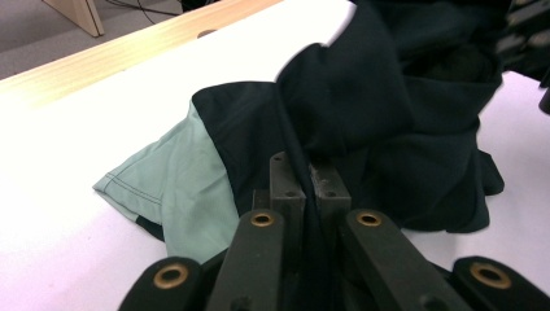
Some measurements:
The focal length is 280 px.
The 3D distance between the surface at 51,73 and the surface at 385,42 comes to 0.378 meters.
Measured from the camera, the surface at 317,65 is 0.101 meters away.
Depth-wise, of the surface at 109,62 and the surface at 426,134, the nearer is the surface at 426,134.
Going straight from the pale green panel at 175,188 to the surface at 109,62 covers 0.232 meters.
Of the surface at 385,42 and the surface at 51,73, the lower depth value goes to the surface at 385,42.
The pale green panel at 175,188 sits 0.220 meters from the camera.
